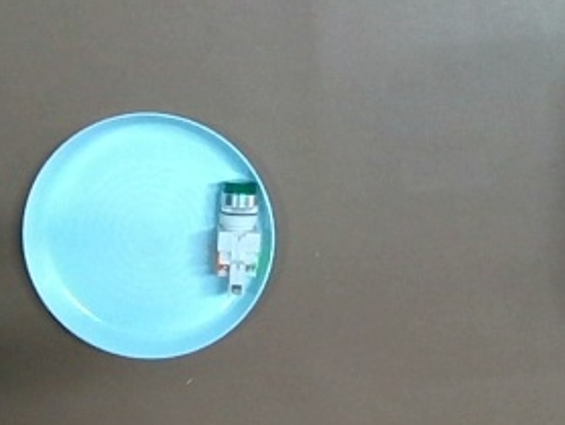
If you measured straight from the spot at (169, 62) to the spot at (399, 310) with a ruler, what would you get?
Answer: ~25.7 centimeters
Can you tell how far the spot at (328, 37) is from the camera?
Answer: ~57.3 centimeters
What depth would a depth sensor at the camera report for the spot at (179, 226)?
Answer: ~58.8 centimeters
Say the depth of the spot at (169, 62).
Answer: ~56.8 centimeters
